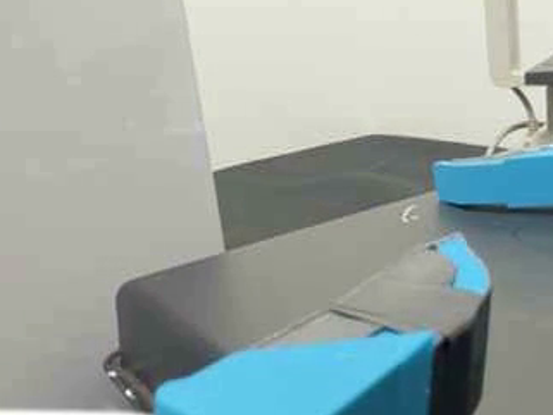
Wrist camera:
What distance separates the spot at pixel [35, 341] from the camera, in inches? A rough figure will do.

Approximately 16 in.

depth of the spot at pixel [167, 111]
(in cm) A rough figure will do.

Looks like 44 cm.

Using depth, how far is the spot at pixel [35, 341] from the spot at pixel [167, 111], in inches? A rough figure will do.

Roughly 6 in.

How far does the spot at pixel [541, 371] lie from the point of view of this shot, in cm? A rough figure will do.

25 cm or so.

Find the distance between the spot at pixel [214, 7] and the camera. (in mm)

I'd say 1332 mm.

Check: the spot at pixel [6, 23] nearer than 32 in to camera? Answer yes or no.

yes

